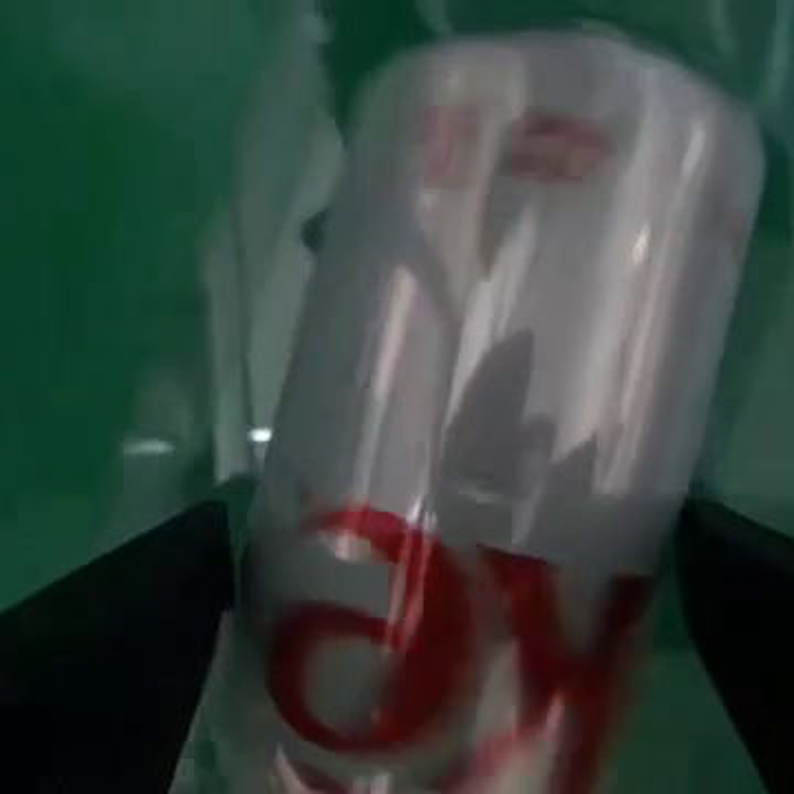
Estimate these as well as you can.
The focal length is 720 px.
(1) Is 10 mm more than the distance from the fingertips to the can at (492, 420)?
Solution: no
